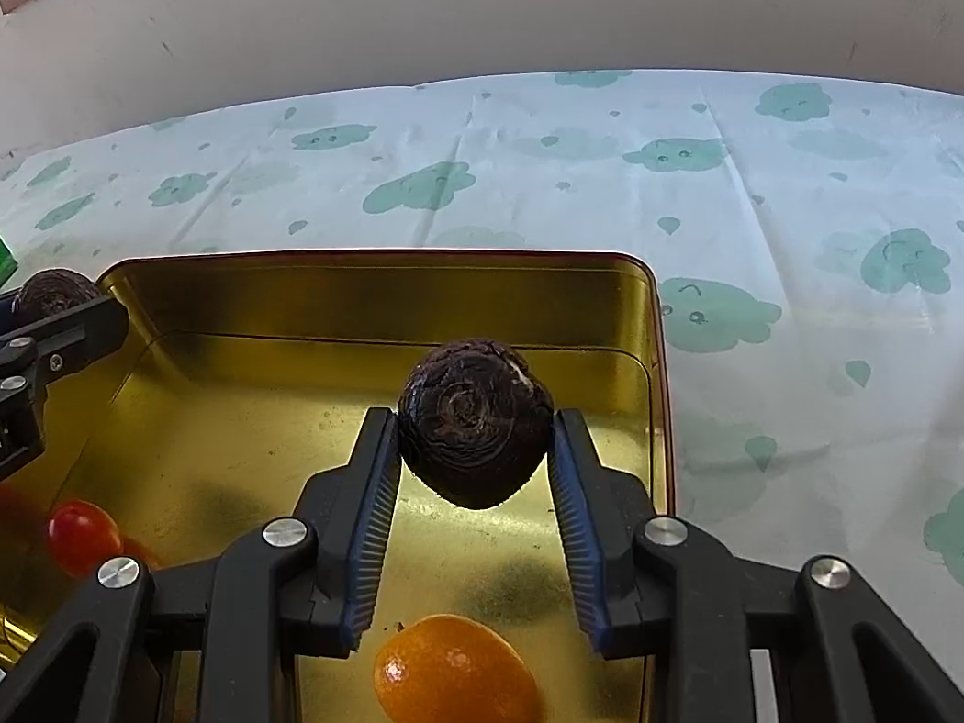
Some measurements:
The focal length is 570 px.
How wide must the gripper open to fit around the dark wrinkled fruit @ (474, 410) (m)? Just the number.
0.034
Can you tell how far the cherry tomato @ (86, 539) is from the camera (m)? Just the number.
0.148
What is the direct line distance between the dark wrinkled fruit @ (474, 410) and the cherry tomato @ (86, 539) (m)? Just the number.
0.154
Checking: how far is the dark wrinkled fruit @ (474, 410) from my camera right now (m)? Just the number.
0.114
